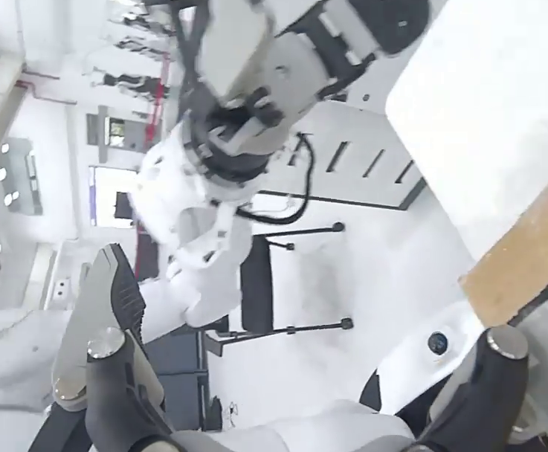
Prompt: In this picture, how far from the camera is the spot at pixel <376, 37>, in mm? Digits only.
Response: 192

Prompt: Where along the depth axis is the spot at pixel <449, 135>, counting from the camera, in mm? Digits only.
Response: 466

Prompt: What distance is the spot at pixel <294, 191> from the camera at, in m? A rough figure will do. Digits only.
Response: 1.05

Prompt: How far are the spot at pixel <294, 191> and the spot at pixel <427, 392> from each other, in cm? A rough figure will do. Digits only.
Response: 59

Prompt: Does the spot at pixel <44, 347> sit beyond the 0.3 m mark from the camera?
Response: Yes

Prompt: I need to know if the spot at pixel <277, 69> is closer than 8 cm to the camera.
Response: No

